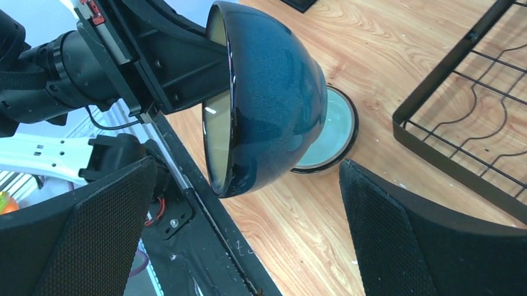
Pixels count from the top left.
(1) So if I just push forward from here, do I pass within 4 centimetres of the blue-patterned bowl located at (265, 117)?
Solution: Yes
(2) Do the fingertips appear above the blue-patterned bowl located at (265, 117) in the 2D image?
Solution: No.
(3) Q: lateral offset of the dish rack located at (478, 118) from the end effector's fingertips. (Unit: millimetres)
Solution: Roughly 287 millimetres to the right.
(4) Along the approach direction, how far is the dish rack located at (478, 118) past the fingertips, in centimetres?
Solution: 17.7 centimetres along the approach axis.
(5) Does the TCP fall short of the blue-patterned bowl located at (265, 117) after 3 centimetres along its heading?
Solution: No
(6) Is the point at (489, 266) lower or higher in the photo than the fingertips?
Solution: The point at (489, 266) is lower in the photo.
